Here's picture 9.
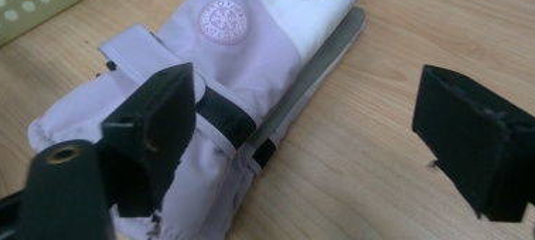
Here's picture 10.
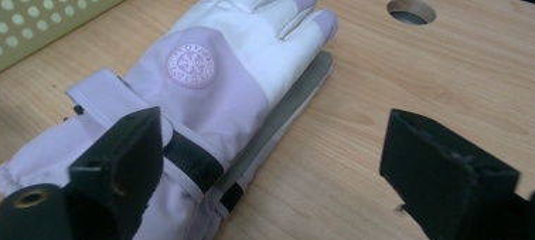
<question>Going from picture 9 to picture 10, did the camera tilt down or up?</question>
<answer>up</answer>
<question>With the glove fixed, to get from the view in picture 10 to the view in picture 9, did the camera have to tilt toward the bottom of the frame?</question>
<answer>yes</answer>
